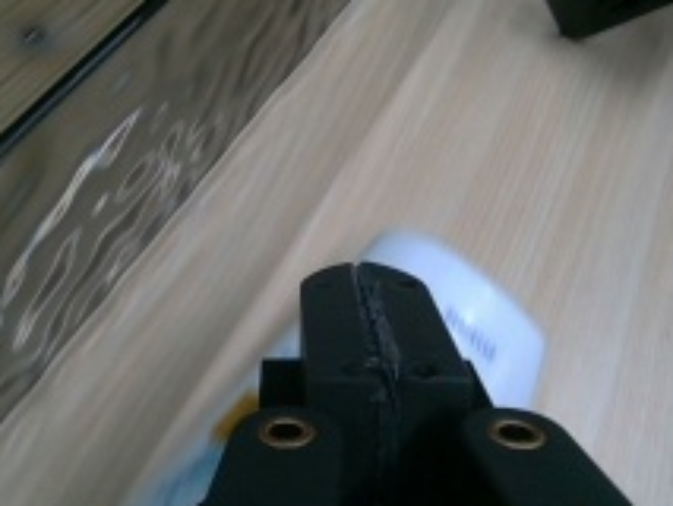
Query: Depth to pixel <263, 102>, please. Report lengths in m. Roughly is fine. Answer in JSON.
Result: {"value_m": 0.22}
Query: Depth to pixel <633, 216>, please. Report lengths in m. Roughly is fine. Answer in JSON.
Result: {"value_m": 0.22}
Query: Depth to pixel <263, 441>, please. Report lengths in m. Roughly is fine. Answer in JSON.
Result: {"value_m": 0.07}
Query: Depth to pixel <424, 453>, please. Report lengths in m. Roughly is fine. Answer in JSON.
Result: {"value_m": 0.08}
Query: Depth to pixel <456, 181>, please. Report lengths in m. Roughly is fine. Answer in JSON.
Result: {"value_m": 0.22}
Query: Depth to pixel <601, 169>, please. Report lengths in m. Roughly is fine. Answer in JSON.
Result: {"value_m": 0.23}
